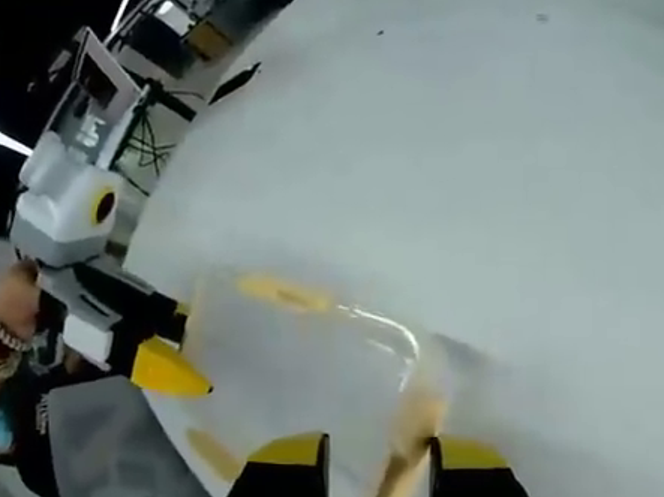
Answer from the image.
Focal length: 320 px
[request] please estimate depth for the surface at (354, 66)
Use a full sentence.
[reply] Relative to the camera, the surface at (354, 66) sits at a depth of 353 millimeters.
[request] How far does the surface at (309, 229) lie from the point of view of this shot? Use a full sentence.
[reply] The surface at (309, 229) appears at a camera distance of 277 millimeters.
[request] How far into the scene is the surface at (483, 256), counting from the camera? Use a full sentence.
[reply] The range from the camera to the surface at (483, 256) is 181 millimeters.
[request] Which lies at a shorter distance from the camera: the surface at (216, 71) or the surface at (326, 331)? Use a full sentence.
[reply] In the depth comparison of the surface at (216, 71) and the surface at (326, 331), the closer one is the surface at (326, 331).
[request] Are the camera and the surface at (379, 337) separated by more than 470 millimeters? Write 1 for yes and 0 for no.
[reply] 0
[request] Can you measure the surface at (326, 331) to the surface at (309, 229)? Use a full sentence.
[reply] From the surface at (326, 331) to the surface at (309, 229) it is 96 millimeters.
